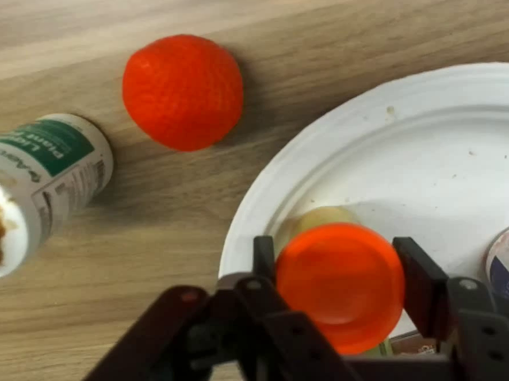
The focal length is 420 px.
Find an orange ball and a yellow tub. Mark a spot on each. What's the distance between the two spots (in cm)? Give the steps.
Orange ball: pixel (183, 92), depth ≈ 14.3 cm
Yellow tub: pixel (339, 287), depth ≈ 15.8 cm
Gap across the image ≈ 8.8 cm
Depth gap = 15.8 − 14.3 = 1.5 cm
Straight-line distance = √(gap across the image² + depth gap²) = √(8.8² + 1.5²) = 8.9 cm
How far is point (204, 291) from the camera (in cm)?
12.0
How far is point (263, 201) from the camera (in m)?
0.185
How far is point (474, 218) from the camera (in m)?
0.200
